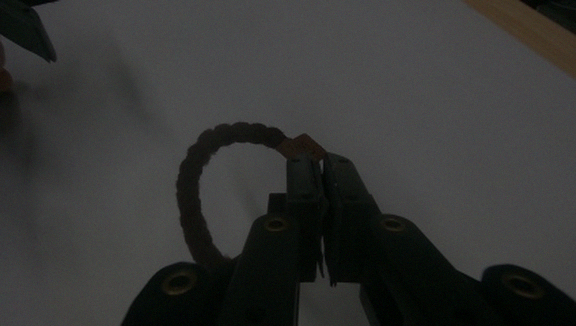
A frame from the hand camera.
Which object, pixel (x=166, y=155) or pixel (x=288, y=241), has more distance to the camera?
pixel (x=166, y=155)
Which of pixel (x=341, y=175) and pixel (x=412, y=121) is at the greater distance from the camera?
pixel (x=412, y=121)
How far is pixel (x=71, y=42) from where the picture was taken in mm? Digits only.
265
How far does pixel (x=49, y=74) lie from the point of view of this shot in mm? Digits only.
246
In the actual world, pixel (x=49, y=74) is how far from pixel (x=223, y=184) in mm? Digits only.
186
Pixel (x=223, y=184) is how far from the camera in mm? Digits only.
202
